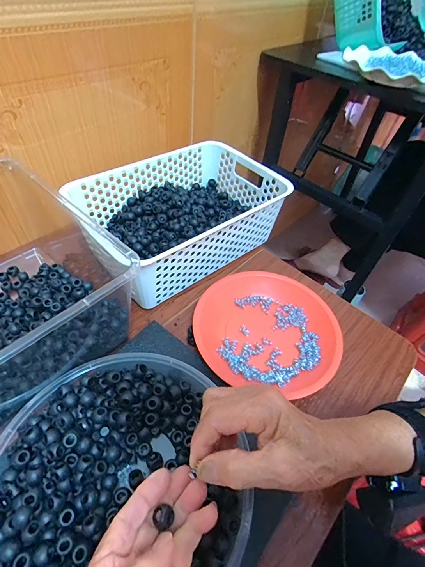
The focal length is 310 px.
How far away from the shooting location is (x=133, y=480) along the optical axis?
293 mm

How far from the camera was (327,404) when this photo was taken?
0.38 meters

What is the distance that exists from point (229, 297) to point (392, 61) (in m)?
0.54

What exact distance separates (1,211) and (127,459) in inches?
15.79

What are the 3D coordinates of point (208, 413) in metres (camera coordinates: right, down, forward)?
(-0.003, 0.099, 0.232)

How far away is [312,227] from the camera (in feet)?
4.08

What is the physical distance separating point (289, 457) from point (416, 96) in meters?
0.62

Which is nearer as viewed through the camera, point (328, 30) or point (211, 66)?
point (211, 66)

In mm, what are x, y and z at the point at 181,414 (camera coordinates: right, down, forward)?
(-34, 144, 335)

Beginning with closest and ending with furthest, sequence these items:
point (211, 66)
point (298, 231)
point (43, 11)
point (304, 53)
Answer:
point (43, 11)
point (211, 66)
point (304, 53)
point (298, 231)

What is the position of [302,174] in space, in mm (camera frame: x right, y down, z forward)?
(221, -268, 751)

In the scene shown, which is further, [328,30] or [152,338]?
[328,30]

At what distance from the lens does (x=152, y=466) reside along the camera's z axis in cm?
30.0

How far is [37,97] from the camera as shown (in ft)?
1.36

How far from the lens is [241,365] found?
391 mm

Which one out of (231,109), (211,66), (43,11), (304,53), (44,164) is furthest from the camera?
(304,53)

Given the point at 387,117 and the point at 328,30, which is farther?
the point at 387,117

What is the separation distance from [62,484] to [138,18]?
1.951 ft

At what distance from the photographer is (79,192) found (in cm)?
45.6

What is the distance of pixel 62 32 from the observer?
393mm

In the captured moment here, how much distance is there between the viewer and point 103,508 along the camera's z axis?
275 millimetres

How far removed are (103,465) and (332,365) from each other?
28.0 centimetres

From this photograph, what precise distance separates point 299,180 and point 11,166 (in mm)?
614
